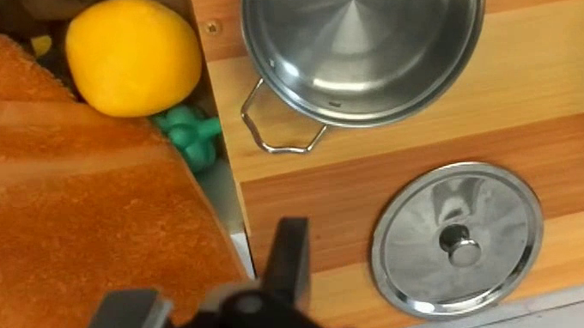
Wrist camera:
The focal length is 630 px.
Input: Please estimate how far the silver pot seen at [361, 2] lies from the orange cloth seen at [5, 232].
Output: 19 cm.
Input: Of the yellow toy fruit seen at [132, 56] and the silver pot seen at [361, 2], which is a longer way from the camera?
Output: The yellow toy fruit.
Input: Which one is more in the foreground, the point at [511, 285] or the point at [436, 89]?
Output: The point at [436, 89].
